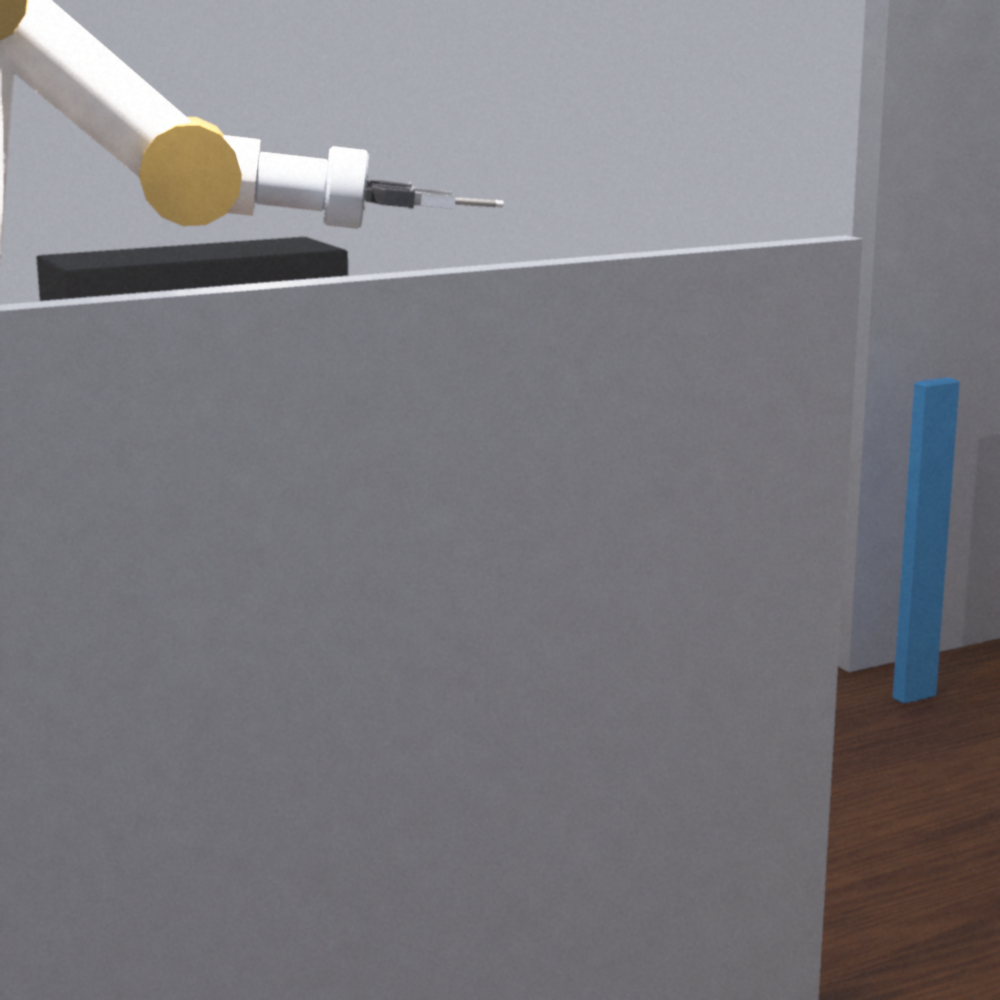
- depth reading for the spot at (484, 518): 4 feet
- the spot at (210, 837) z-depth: 4 feet
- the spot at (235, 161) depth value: 6 feet
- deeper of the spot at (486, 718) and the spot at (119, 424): the spot at (486, 718)
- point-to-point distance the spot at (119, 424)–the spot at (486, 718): 1 foot
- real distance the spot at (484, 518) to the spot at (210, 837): 1 foot
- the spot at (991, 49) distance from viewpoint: 11 feet
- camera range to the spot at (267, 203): 6 feet
